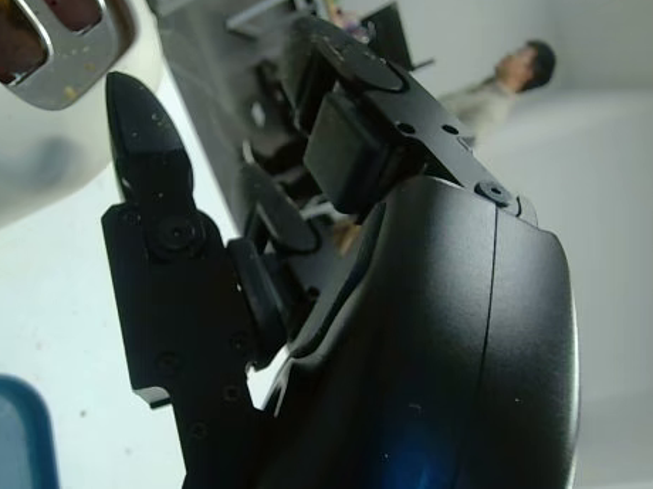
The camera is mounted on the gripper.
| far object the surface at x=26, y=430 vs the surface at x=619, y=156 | The surface at x=619, y=156 |
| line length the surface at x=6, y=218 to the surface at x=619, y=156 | 340.4 cm |
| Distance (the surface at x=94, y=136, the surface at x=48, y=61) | 2.0 cm |
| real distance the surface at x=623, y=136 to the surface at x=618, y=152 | 9.5 cm |
